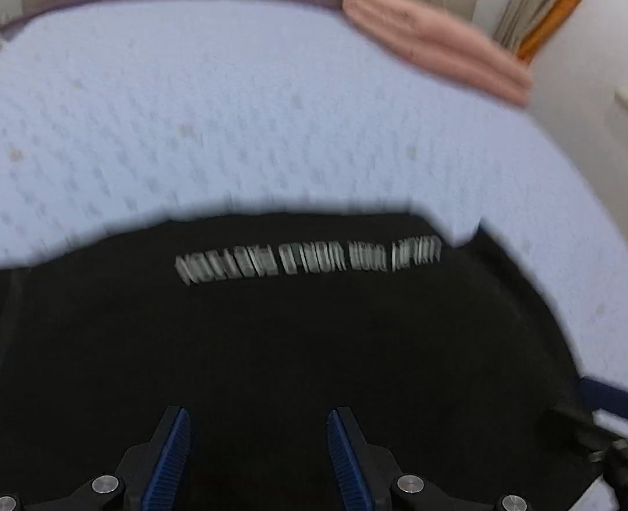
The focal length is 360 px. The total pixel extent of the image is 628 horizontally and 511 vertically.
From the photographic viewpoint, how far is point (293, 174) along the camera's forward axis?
448 mm

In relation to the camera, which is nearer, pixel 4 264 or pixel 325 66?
pixel 4 264

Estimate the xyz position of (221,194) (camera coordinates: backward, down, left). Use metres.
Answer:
(-0.388, -0.070, 0.100)

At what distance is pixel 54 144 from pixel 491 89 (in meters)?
1.381

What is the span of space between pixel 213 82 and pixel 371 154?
29.2 cm

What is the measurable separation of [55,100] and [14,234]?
302 millimetres

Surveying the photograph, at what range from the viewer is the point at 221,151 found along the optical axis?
17.20 inches

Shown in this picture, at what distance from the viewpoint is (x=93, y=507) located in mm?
52

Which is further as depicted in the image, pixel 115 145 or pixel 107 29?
pixel 107 29

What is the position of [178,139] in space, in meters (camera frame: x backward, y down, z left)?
(-0.431, -0.156, 0.169)

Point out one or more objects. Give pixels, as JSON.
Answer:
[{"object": "black garment", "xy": [257, 341]}]

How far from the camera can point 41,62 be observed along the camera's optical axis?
0.526m

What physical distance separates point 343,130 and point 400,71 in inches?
20.81

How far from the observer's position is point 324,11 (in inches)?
48.32

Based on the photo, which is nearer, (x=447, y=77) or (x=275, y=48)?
(x=275, y=48)

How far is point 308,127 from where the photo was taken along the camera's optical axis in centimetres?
53.7

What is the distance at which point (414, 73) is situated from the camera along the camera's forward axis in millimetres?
974

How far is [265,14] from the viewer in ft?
3.243
